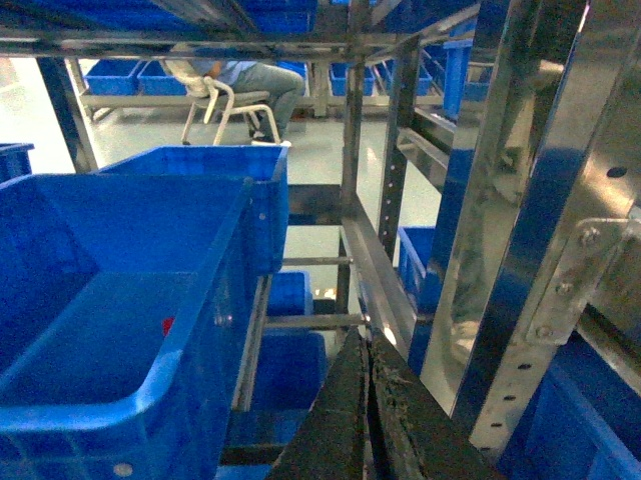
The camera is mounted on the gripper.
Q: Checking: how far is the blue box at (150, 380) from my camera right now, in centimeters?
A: 22.3 cm.
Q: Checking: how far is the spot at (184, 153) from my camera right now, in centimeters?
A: 100.6 cm.
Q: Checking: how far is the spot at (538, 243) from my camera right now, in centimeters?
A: 28.9 cm.
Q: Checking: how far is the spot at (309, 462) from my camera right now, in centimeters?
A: 6.1 cm.
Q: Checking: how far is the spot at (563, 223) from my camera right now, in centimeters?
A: 28.1 cm.
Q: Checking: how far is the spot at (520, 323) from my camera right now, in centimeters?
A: 33.7 cm.
